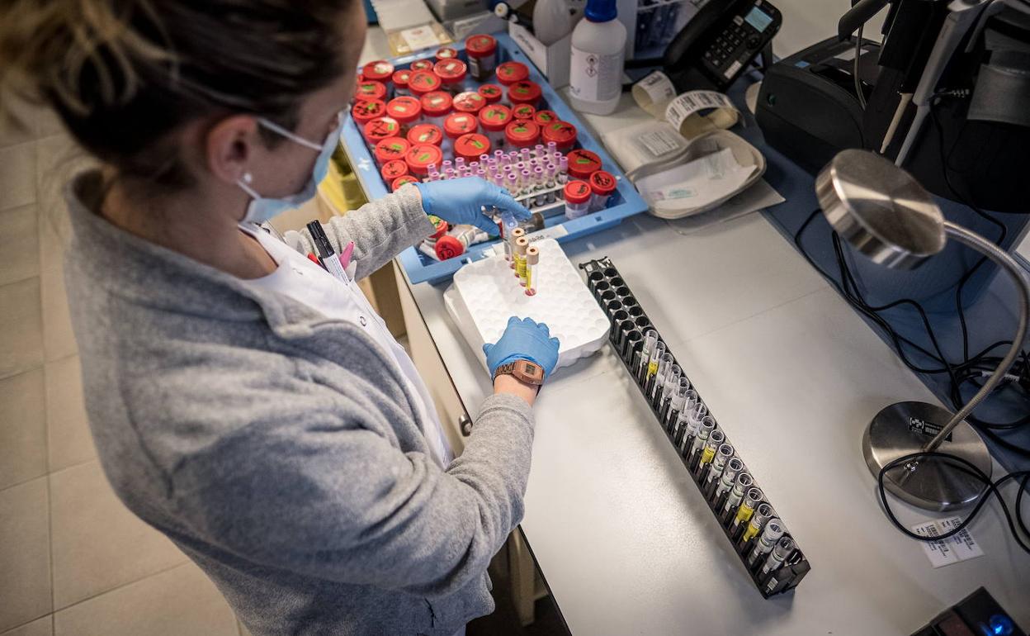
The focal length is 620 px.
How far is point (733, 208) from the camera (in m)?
1.292
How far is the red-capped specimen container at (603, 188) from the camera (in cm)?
129.8
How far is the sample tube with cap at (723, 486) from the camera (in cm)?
84.6
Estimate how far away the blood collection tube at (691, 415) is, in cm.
92.5
